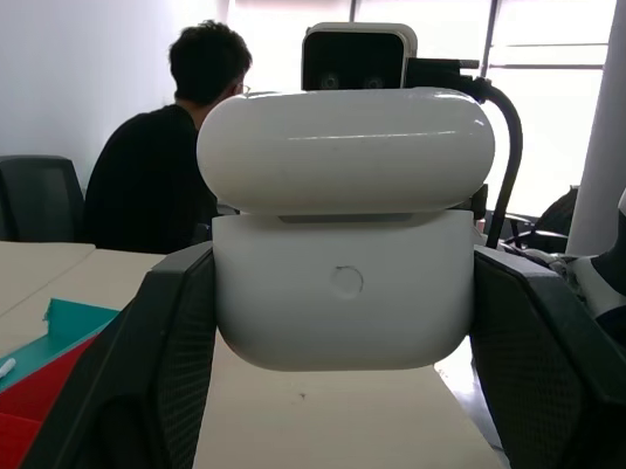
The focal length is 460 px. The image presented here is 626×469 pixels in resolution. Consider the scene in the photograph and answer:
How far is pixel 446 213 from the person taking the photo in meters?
0.09

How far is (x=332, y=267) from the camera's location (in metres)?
0.09

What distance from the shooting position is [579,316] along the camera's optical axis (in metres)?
0.07

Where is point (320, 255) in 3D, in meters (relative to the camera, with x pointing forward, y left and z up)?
(0.085, -0.001, -0.004)

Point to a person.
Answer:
[176,150]

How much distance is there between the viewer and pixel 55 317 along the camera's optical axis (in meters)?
0.45

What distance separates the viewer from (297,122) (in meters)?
0.08

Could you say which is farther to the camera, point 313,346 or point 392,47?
point 392,47

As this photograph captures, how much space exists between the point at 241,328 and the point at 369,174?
0.121 feet

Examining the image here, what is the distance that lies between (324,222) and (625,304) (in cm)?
32.6

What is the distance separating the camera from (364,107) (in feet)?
0.26

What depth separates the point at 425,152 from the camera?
7.7cm

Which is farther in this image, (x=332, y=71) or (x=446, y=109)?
(x=332, y=71)

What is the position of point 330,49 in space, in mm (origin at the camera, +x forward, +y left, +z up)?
(200, -8, 81)

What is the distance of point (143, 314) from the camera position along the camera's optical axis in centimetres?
6.8

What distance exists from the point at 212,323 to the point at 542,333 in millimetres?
57

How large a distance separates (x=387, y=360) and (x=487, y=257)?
2.7 centimetres

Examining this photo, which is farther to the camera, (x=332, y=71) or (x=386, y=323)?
(x=332, y=71)
